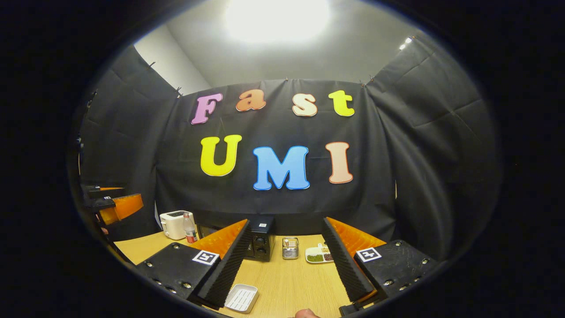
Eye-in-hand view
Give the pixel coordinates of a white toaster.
(175, 224)

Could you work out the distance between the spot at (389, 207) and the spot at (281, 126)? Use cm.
My estimate is 97.6 cm.

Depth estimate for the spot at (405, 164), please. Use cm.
Roughly 64.3 cm.

